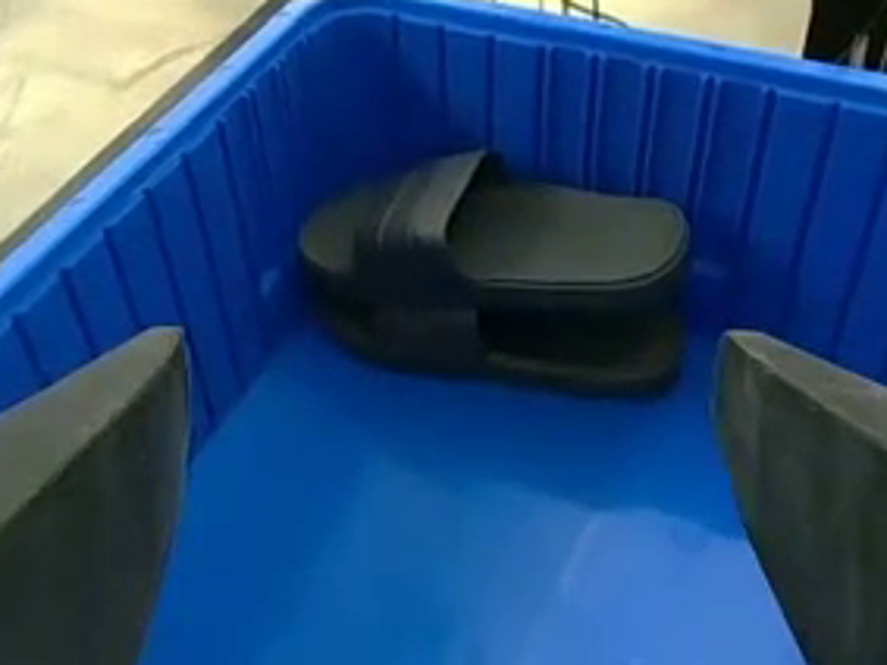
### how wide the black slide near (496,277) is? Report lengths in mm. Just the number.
117

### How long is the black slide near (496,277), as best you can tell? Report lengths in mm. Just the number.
228

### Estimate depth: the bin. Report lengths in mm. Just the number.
537

